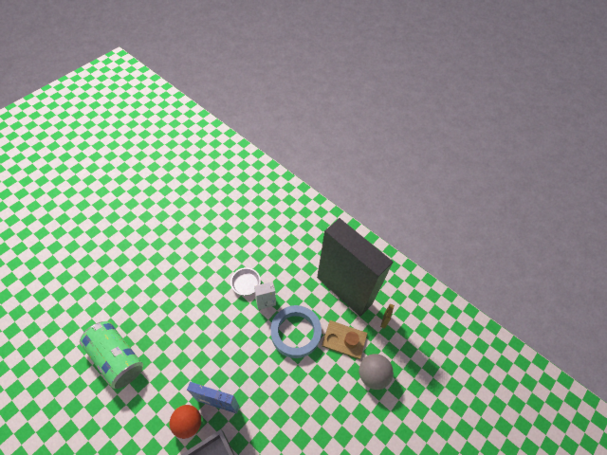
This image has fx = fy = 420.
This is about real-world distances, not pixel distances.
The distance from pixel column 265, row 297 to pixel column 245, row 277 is 10.4 centimeters.
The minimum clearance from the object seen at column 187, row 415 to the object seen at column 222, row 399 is 1.3 centimeters.
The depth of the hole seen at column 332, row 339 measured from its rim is 0.7 centimeters.
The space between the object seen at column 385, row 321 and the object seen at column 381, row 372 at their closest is 7.0 centimeters.
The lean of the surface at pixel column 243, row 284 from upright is 90°.
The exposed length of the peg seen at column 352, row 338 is 2.2 centimeters.
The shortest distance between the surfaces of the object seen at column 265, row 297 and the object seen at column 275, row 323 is 2.3 centimeters.
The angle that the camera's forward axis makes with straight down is 32°.
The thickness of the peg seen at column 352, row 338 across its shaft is 2.9 centimeters.
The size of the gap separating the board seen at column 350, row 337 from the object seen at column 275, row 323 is 0.7 centimeters.
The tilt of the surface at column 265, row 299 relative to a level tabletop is 89°.
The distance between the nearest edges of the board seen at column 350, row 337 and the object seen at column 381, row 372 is 1.4 centimeters.
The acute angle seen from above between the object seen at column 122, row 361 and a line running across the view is 45°.
